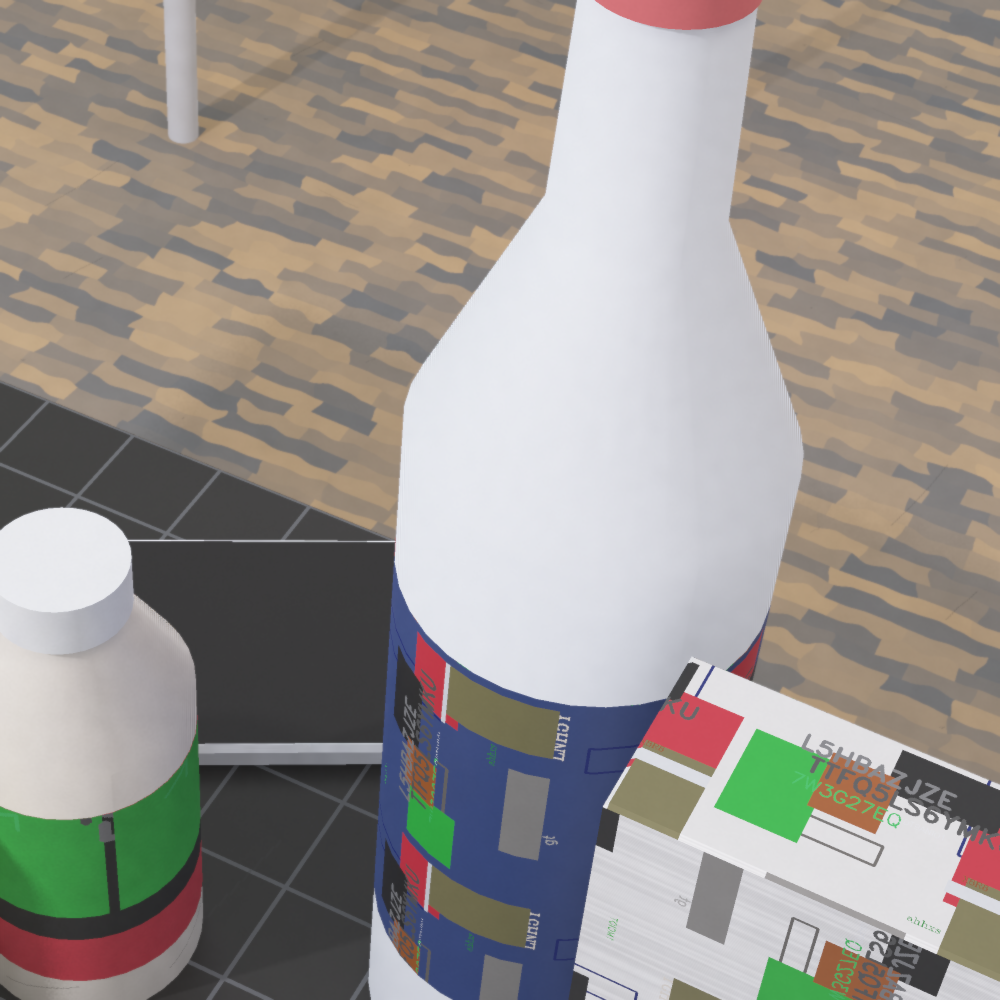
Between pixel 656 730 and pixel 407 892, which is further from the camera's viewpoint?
pixel 407 892

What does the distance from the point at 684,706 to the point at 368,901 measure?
0.671ft

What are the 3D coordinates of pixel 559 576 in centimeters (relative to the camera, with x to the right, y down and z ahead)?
(1.1, 1.4, 39.5)

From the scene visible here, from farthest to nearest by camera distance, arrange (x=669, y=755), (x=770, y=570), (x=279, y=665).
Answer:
(x=279, y=665) → (x=770, y=570) → (x=669, y=755)

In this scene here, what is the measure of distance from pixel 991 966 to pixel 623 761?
0.332 ft

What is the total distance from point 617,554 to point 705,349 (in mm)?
40

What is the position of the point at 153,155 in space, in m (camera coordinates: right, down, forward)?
(-0.319, -0.317, 2.044)

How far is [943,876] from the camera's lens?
1.180ft

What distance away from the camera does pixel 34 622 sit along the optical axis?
454 millimetres

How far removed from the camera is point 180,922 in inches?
20.88

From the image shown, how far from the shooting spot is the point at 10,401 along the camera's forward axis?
2.242ft

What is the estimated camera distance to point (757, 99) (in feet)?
7.162

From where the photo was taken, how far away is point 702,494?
1.285 ft

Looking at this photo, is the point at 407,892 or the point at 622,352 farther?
the point at 407,892

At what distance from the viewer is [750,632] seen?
0.427 meters

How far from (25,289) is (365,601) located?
52.74 inches

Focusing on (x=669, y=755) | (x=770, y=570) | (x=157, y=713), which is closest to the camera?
(x=669, y=755)

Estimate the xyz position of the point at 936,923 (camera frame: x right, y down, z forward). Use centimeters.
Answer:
(6.9, 6.7, 35.3)

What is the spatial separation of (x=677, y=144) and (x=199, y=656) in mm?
291

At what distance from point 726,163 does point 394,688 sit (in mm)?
143

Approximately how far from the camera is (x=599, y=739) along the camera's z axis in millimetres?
425

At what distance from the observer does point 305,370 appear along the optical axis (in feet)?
6.070

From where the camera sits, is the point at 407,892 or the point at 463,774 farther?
the point at 407,892
